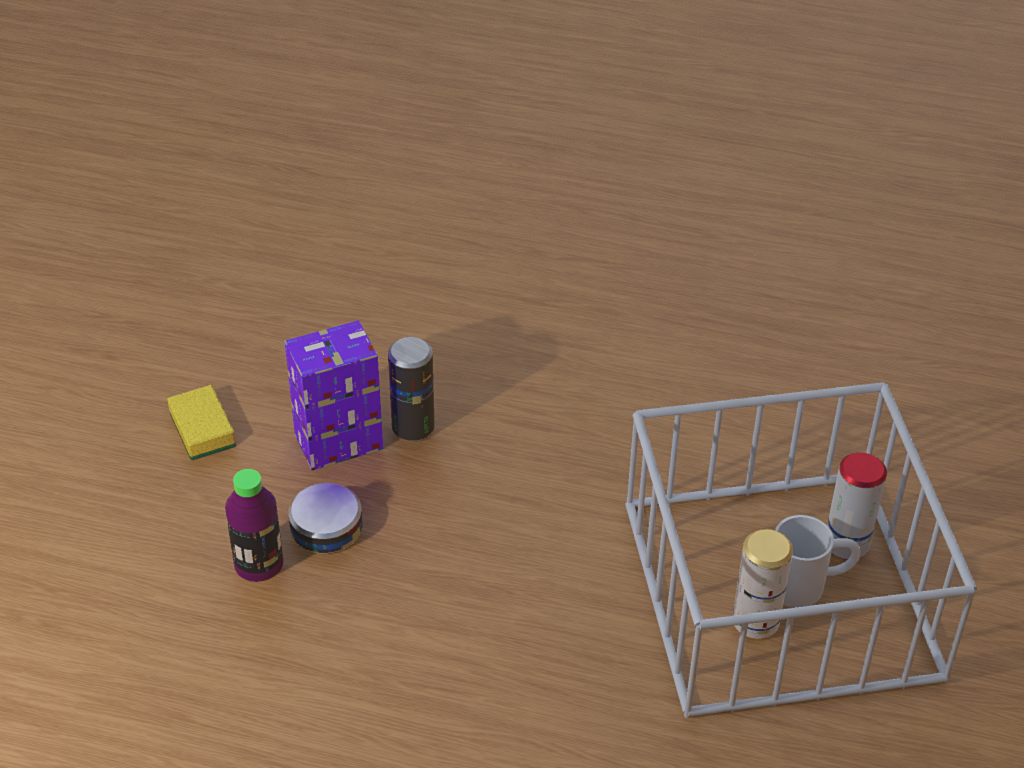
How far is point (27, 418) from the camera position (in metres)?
2.26

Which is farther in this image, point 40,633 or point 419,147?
point 419,147

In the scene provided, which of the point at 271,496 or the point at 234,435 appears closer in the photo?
the point at 271,496

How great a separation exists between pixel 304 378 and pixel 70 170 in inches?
28.07

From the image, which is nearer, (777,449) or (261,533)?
(261,533)

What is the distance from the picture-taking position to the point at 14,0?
2.91 metres

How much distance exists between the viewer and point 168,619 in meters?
2.04

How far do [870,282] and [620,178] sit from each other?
394 mm

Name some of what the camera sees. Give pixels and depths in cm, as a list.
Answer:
- mug (812, 558): 200.4 cm
- can (763, 579): 195.2 cm

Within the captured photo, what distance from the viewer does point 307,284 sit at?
243.8 centimetres

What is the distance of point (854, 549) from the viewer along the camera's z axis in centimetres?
204.3

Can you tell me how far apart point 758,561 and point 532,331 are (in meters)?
0.56

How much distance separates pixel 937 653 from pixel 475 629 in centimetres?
51.1

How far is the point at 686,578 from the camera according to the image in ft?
6.17

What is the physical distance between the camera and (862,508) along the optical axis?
6.701 feet

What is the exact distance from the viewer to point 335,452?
2.20 m

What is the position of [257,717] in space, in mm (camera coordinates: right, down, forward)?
(-273, 357, 1950)

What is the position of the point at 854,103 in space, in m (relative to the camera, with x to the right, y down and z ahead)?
(0.515, -0.422, 2.735)
